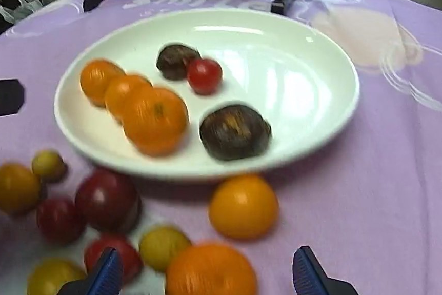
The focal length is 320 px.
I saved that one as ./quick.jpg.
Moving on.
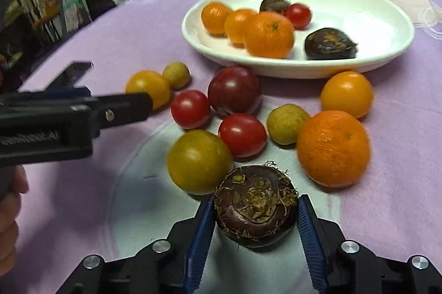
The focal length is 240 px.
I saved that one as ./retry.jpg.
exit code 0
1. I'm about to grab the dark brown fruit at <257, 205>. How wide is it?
Looks like 40 mm.
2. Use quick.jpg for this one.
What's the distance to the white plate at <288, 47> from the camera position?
Roughly 302 mm from the viewpoint.
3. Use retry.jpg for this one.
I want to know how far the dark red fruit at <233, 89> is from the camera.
Its depth is about 160 mm.
